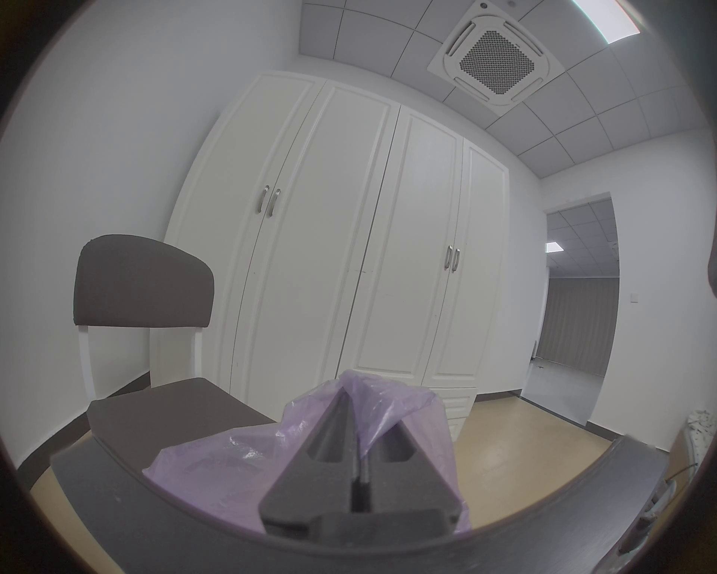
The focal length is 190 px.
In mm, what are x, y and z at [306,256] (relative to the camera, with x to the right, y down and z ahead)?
(-187, -113, 678)

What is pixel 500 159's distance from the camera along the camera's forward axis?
5.354ft

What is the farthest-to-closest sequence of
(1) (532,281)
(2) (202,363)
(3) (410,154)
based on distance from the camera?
(1) (532,281) → (3) (410,154) → (2) (202,363)

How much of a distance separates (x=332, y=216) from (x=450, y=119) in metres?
1.973

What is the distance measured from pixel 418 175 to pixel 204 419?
111.1 centimetres

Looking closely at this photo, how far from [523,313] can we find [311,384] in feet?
7.383

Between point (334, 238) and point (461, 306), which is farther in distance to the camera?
point (461, 306)

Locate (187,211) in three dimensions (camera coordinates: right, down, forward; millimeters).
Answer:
(-658, -293, 563)

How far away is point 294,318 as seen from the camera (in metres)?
0.673

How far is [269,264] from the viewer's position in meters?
0.648

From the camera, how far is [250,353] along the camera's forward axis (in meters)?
0.638

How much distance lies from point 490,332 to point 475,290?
260 mm

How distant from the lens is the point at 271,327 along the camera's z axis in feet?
2.148

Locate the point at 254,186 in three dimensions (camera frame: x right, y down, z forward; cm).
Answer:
(-38.7, -38.0, 62.3)

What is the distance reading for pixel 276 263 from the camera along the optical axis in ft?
2.147

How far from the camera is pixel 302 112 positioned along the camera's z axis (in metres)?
0.648

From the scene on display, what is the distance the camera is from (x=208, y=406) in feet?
1.165

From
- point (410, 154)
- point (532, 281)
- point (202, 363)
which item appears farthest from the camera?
point (532, 281)

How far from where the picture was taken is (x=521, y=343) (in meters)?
1.736

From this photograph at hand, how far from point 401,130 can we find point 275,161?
1.968 ft

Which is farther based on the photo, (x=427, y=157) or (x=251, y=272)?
(x=427, y=157)

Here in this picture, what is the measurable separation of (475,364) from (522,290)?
1.476m

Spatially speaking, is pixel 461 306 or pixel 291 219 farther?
pixel 461 306
